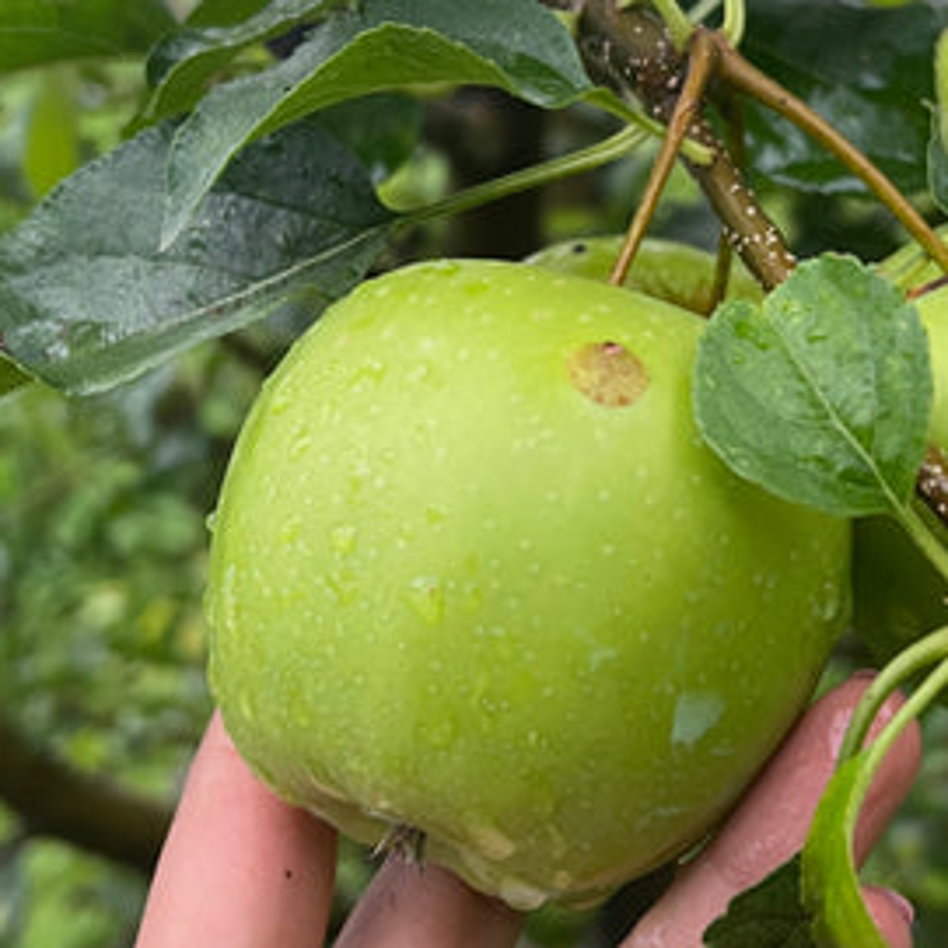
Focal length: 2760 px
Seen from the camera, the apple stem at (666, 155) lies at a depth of 30.2 centimeters.
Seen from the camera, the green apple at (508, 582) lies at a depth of 28.7 centimeters.
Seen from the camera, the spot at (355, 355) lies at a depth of 30.0 centimeters.
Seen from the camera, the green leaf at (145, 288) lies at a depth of 31.7 centimeters.
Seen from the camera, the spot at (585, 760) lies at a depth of 29.3 centimeters.
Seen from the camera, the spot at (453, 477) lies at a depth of 28.7 centimeters.
